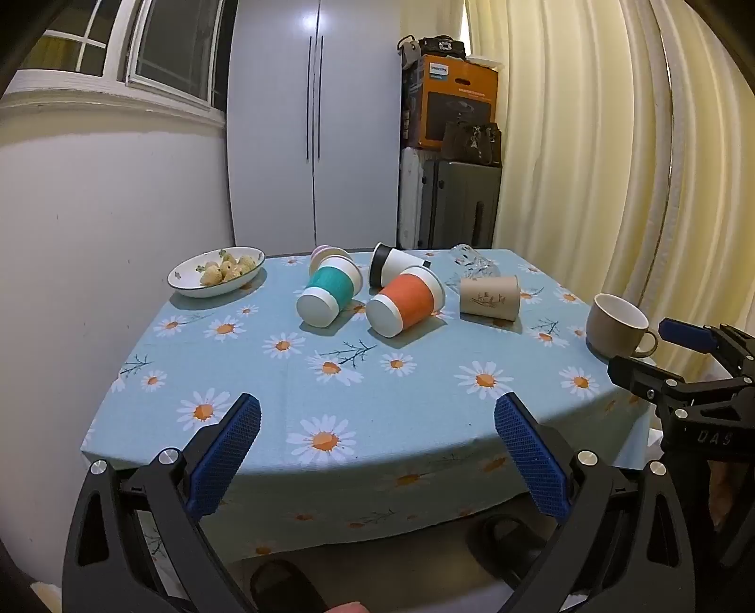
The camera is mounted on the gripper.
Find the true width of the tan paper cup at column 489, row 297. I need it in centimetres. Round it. roughly 6 centimetres
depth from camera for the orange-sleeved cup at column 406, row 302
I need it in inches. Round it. roughly 14 inches
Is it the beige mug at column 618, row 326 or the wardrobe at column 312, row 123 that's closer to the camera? the beige mug
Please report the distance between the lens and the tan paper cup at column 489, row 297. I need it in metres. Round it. roughly 0.39 metres
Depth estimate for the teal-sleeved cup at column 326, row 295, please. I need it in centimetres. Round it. roughly 37 centimetres
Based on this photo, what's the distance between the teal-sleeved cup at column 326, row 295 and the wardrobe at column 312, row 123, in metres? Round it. roughly 1.46 metres
